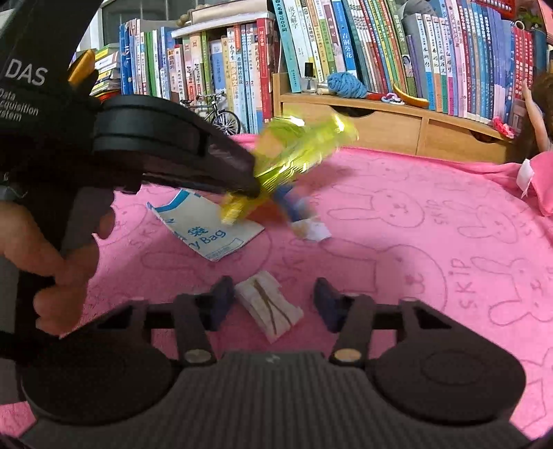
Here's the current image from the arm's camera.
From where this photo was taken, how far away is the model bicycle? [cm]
45.1 centimeters

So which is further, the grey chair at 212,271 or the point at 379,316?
not in view

